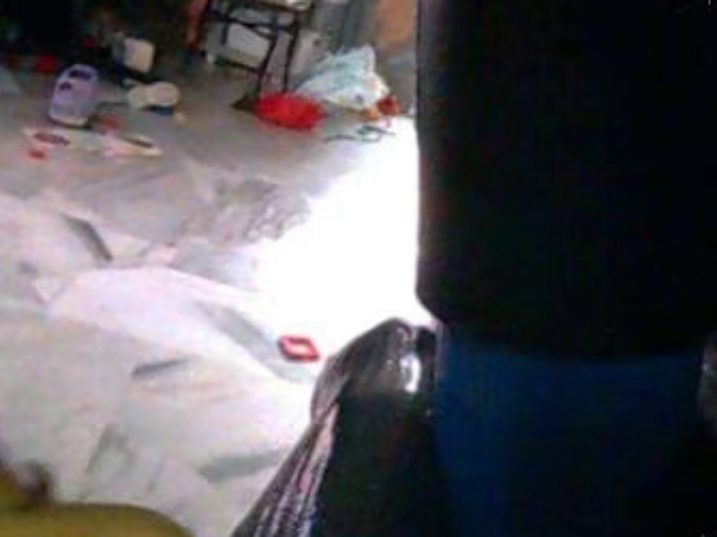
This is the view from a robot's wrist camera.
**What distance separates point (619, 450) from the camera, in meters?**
Around 0.061 m

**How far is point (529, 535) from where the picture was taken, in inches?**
Around 2.5 in

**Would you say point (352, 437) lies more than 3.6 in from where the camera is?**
No

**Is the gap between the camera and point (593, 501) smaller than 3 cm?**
No

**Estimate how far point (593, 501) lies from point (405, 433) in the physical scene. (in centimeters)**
Around 1.5 cm

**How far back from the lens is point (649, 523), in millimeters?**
Around 64 mm

